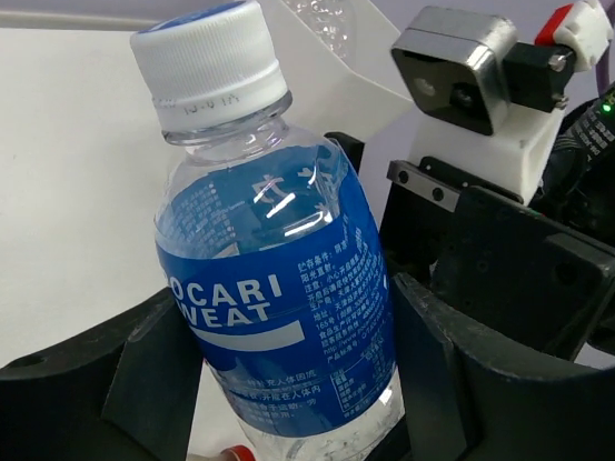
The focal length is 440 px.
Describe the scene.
A gripper with black fingers holds a clear plastic drink bottle with a white cap and a blue Pocari Sweat label. A plain white surface is behind it on the left, and black and white robotic hardware is on the right. A small part of a reddish object shows at the bottom edge.
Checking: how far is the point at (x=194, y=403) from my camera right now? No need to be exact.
125 mm
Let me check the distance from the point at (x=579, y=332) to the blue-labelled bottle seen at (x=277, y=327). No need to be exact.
102 mm
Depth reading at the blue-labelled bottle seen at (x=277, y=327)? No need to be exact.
101 mm
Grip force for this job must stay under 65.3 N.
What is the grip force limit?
The grip force limit is 65.3 N.
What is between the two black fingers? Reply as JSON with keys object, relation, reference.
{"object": "bottle", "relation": "between", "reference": "two black fingers"}
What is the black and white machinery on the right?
It looks like part of a robot arm, with a silver camera-like module mounted on it.
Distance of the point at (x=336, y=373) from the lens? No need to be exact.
111 mm
